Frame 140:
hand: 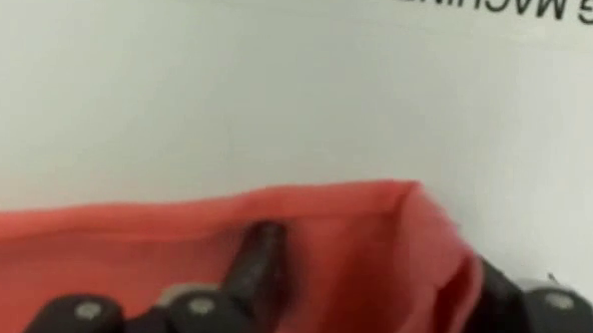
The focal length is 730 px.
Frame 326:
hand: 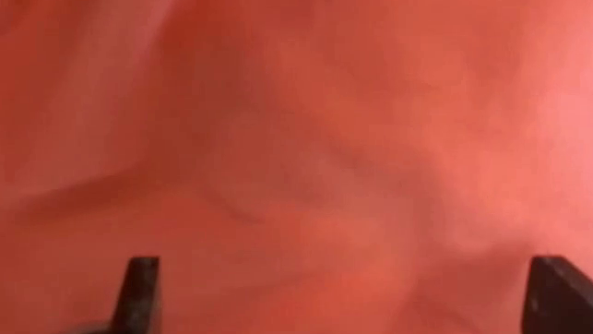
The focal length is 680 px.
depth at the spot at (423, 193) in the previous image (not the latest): 16.9 centimetres
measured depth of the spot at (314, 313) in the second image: 19.1 centimetres
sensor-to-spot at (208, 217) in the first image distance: 16.1 centimetres
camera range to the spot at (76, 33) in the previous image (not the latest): 15.3 centimetres
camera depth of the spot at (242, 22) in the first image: 15.8 centimetres
